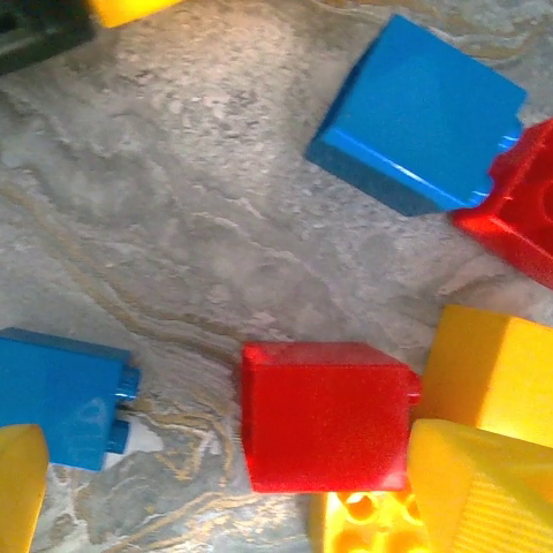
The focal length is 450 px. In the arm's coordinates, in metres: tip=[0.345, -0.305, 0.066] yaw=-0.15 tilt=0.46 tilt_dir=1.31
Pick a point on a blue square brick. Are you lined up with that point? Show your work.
Blue square brick: pixel (418, 121)
Spot straight below the gripper: (216, 391)
Gap right in the image ≈ 0.047 m
Gap up in the image ≈ 0.073 m
Image right, in the arm's axes = (cos(yaw), sin(yaw)) = (cos(-0.15), sin(-0.15)) = (0.989, -0.149)
Image up, in the arm's axes = (-sin(yaw), cos(yaw)) = (0.149, 0.989)
Move = gap right × image right + gap up × image up = 0.047 × (0.989, -0.149) + 0.073 × (0.149, 0.989) = (0.057, 0.065) m
Goal = tip + move = (0.345, -0.305) + (0.057, 0.065) = (0.402, -0.240) m
Length of the move = √(0.057² + 0.065²) = 0.086 m
Lined up (within 0.02 m)? 0.086 ≥ 0.02, so no
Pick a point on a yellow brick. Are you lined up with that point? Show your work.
Yellow brick: pixel (504, 373)
Spot straight below the gripper: (216, 391)
Gap right in the image ≈ 0.070 m
Gap up in the image ≈ 0.012 m
Image right, in the arm's axes = (cos(yaw), sin(yaw)) = (cos(-0.15), sin(-0.15)) = (0.989, -0.149)
Image up, in the arm's axes = (-sin(yaw), cos(yaw)) = (0.149, 0.989)
Move = gap right × image right + gap up × image up = 0.070 × (0.989, -0.149) + 0.012 × (0.149, 0.989) = (0.071, 0.001) m
Goal = tip + move = (0.345, -0.305) + (0.071, 0.001) = (0.416, -0.304) m
Length of the move = √(0.071² + 0.001²) = 0.071 m
Lined up (within 0.02 m)? 0.071 ≥ 0.02, so no
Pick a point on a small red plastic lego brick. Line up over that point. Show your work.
Small red plastic lego brick: pixel (324, 406)
Spot straight below the gripper: (216, 391)
Gap right in the image ≈ 0.025 m
Gap up in the image ≈ 0.005 m (measured in the arm's xy plane; from this camera angle, the point appears below the landing spot)
Image right, in the arm's axes = (cos(yaw), sin(yaw)) = (cos(-0.15), sin(-0.15)) = (0.989, -0.149)
Image up, in the arm's axes = (-sin(yaw), cos(yaw)) = (0.149, 0.989)
Move = gap right × image right + gap up × image up = 0.025 × (0.989, -0.149) + 0.005 × (0.149, 0.989) = (0.025, 0.001) m
Goal = tip + move = (0.345, -0.305) + (0.025, 0.001) = (0.370, -0.304) m
Length of the move = √(0.025² + 0.001²) = 0.025 m
Lined up already (within 0.02 m)? 0.025 ≥ 0.02, so no
